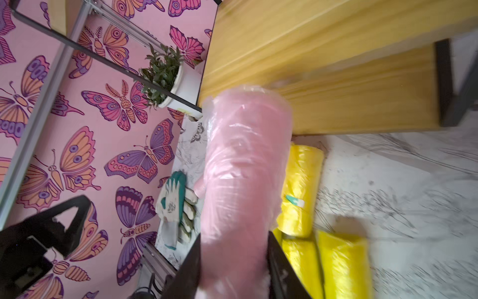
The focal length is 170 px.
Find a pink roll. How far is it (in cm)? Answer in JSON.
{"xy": [249, 126], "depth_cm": 9.6}
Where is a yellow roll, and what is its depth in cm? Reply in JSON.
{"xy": [306, 157], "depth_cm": 26.2}
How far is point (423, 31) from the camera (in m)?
0.103
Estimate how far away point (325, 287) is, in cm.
21.8
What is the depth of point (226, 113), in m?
0.103
